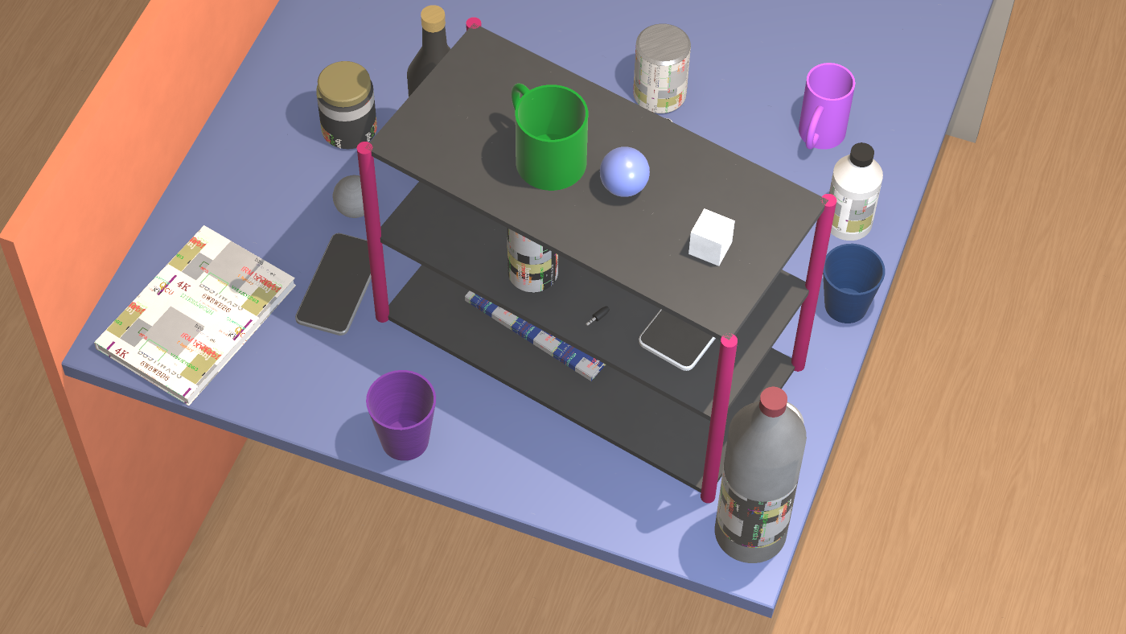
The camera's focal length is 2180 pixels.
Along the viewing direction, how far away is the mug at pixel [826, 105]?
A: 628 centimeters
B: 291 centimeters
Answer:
B
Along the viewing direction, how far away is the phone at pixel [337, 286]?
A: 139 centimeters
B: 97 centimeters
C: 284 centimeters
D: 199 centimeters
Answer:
C
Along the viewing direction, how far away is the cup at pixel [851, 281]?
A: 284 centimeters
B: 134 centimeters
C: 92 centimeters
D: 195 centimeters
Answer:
A
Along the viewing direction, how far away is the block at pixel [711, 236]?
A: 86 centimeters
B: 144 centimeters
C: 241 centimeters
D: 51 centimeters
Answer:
C
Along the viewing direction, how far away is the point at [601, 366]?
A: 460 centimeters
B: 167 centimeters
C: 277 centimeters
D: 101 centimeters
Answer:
C
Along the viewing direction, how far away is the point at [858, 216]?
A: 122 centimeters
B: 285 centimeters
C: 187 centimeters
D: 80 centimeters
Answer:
B
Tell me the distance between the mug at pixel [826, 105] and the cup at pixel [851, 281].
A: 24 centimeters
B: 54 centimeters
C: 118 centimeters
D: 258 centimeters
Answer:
A
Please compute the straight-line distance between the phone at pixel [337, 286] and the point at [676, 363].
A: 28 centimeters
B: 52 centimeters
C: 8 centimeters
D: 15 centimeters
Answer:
B
